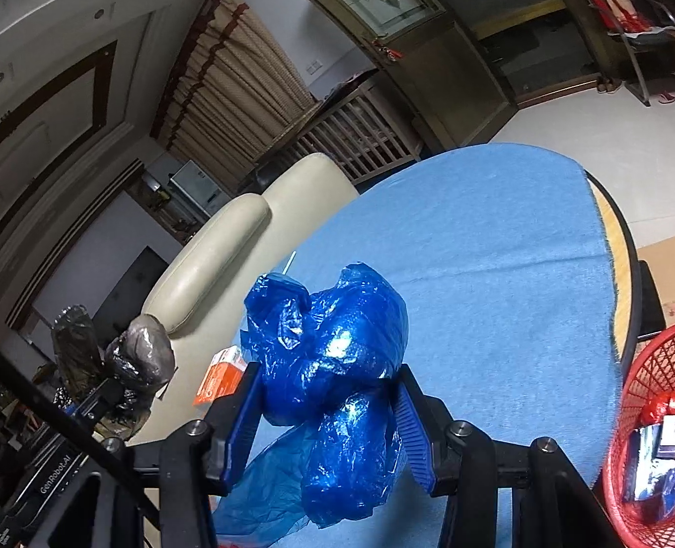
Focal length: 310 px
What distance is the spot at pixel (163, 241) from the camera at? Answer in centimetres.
Depth: 405.8 centimetres.
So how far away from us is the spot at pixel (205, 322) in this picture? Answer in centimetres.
It's about 83.2 centimetres away.
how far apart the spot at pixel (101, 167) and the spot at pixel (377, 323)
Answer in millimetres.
It's about 5059 millimetres.
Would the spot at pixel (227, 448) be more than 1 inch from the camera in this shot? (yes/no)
Yes.
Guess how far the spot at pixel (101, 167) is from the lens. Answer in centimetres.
Its depth is about 334.3 centimetres.
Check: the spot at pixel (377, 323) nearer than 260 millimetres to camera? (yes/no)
Yes.
